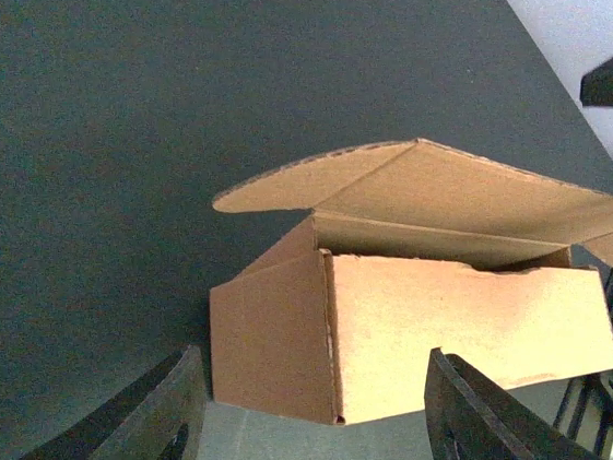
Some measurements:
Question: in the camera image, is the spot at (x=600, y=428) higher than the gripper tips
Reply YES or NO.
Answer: NO.

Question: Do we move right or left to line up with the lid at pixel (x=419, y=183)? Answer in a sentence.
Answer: The lateral correction needed for the lid at pixel (x=419, y=183) is to the right.

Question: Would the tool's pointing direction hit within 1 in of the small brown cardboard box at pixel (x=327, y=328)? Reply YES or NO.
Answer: YES

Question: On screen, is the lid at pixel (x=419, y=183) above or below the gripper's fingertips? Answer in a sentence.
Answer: The lid at pixel (x=419, y=183) appears above the gripper's fingertips in the picture.

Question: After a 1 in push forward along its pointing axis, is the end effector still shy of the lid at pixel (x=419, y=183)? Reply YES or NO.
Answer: YES

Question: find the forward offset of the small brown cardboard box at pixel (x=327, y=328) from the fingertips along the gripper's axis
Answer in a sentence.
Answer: To be level with the small brown cardboard box at pixel (x=327, y=328), the gripper must still advance 3.0 cm.

